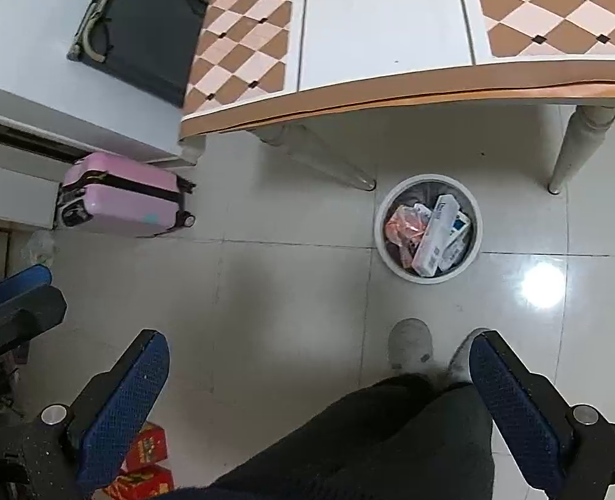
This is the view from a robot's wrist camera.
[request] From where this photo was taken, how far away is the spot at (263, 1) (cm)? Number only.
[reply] 50.3
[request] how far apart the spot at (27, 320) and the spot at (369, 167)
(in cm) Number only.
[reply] 109.5
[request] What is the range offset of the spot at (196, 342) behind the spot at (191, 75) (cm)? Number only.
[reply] 85.4
